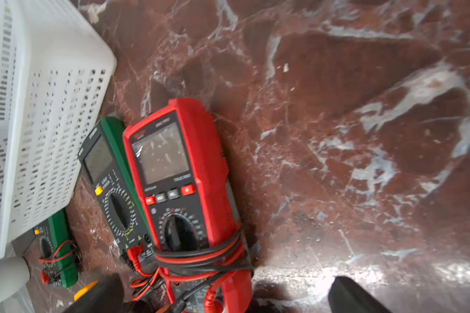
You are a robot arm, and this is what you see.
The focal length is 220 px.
(1) Report the horizontal and vertical correction that brings the gripper in line with the red multimeter located at (177, 162).
Solution: Left: 1.5 in and up: 0.2 in
(2) how much further does the gripper need to advance to be level with the red multimeter located at (177, 162)
Solution: 3.8 in
(3) whats the distance to the green multimeter located at (101, 154) from the gripper fingers
Solution: 9.5 in
